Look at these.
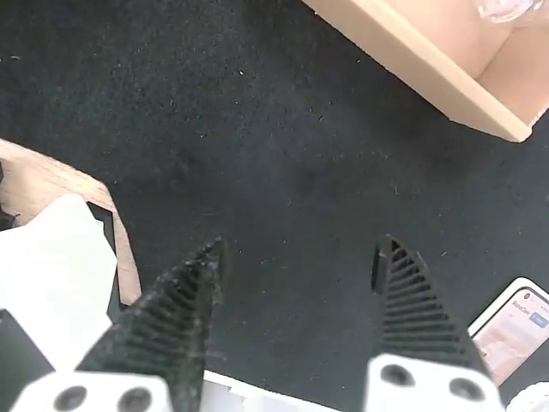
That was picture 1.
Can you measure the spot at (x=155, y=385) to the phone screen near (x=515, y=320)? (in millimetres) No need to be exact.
300
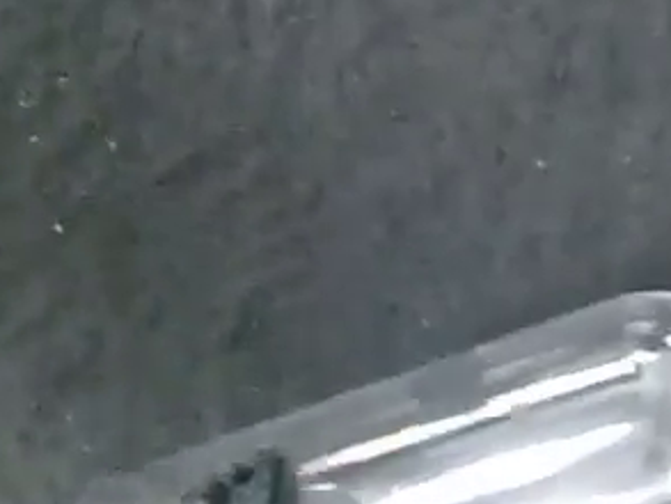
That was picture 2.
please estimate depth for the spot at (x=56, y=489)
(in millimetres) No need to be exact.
177
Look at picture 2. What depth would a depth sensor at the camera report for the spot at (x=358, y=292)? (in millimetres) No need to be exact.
156
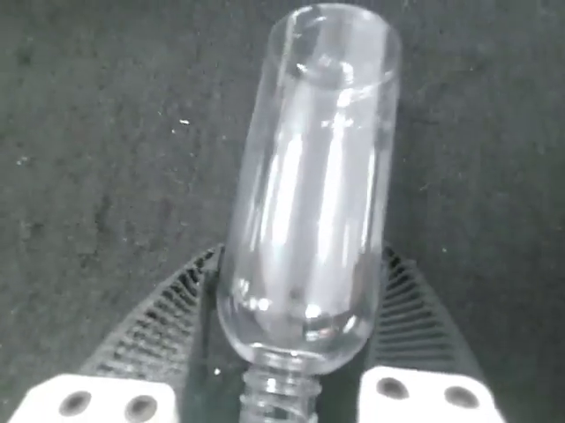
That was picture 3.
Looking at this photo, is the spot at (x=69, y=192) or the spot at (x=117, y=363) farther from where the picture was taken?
spot at (x=69, y=192)
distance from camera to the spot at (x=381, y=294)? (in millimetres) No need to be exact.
121
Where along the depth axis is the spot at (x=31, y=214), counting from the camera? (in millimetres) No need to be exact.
162
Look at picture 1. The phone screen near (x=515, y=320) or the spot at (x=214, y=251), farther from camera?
phone screen near (x=515, y=320)
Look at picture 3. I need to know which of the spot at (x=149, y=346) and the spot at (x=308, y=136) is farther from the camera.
spot at (x=308, y=136)
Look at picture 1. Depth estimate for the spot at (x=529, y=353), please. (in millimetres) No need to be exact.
306
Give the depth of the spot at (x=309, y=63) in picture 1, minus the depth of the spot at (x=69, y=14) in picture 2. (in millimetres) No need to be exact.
30
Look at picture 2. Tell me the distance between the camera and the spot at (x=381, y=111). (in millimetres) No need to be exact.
152
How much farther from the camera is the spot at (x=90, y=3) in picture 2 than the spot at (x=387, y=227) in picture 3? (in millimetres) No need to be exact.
33
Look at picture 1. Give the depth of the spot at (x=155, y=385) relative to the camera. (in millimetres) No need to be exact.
75
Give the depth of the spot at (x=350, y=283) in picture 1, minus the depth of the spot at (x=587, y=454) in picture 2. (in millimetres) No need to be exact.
127
